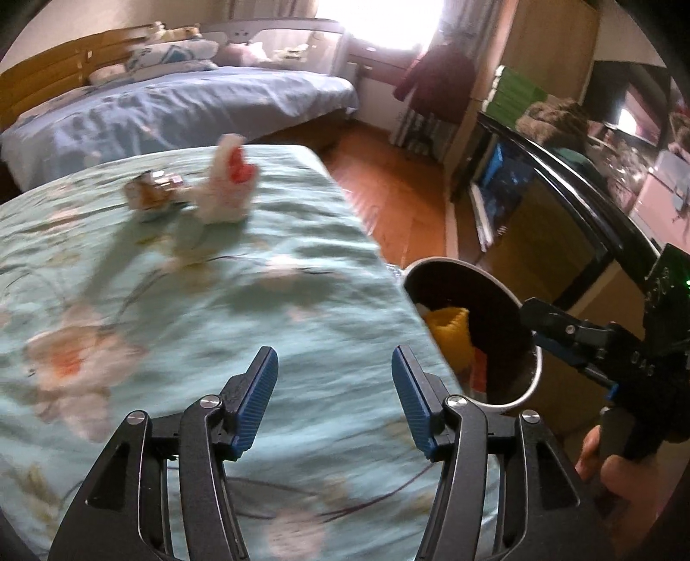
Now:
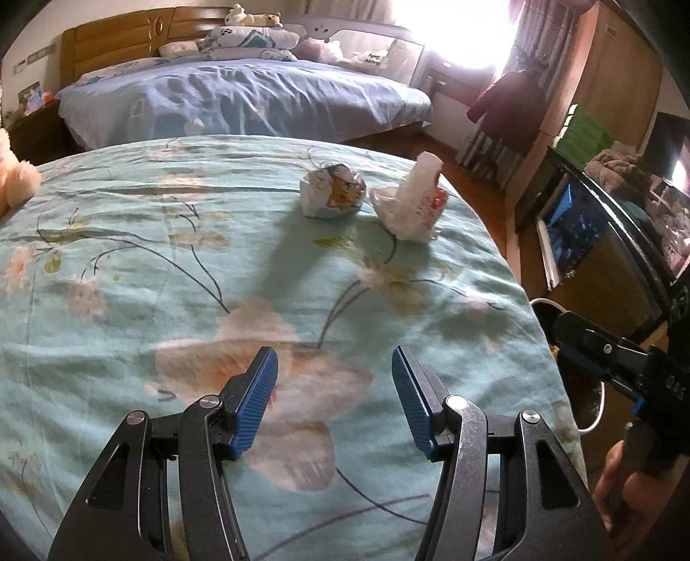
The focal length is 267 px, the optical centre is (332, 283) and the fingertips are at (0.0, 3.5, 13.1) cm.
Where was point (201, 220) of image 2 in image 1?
[68, 244]
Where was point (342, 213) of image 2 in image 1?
[161, 212]
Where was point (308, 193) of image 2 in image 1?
[129, 203]
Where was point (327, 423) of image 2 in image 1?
[109, 388]
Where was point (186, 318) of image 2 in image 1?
[46, 318]
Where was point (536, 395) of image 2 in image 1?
[372, 371]
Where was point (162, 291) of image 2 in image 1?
[37, 302]
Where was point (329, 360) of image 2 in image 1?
[118, 338]
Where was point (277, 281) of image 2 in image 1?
[100, 281]
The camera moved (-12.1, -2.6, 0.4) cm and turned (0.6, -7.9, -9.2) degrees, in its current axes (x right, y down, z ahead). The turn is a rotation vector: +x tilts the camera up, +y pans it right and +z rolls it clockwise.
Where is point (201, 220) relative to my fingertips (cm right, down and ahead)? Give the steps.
In image 1: (68, 244)
Lens distortion: too large to triangulate
Depth by eye ≈ 18.9 cm
Right of the camera ≈ -10.3 cm
Down from the camera ≈ -5.0 cm
Offset = (right, down, depth) - fingertips = (-10.3, -5.0, 18.9) - (0.0, 3.5, 13.1) = (-10.3, -8.5, 5.8) cm
Between the fingers? no
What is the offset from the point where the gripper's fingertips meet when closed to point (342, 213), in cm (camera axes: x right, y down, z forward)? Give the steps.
In image 1: (161, 212)
Lens distortion: too large to triangulate
Depth by eye ≈ 21.0 cm
Right of the camera ≈ 0.9 cm
Down from the camera ≈ -5.7 cm
Offset = (right, down, depth) - fingertips = (0.9, -5.7, 21.0) - (0.0, 3.5, 13.1) = (0.9, -9.2, 7.9) cm
Between the fingers? no
